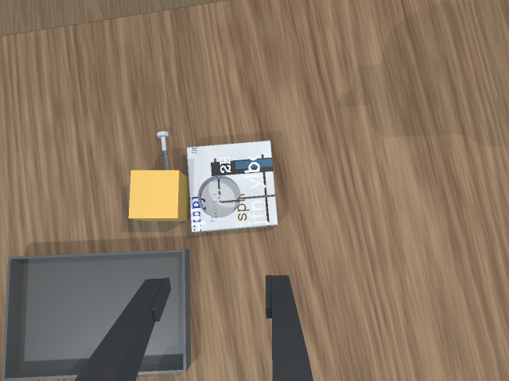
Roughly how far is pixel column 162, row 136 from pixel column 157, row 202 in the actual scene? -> Roughly 0.07 m
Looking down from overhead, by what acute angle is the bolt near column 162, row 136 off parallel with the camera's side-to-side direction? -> Roughly 82°
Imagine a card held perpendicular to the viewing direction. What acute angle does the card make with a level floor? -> Roughly 8°
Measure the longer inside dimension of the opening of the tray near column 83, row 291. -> Roughly 0.14 m
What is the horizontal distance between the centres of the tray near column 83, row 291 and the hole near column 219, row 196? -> Roughly 0.13 m
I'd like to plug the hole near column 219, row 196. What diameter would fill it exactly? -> Roughly 0.03 m
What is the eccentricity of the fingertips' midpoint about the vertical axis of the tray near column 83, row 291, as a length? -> Roughly 0.12 m
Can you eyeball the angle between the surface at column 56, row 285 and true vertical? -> Roughly 90°
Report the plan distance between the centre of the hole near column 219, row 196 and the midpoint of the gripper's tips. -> Roughly 0.06 m
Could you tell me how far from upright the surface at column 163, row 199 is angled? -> Roughly 90°
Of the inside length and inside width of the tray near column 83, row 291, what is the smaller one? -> Roughly 0.09 m
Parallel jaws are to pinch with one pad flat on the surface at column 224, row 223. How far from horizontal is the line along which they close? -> Roughly 90°
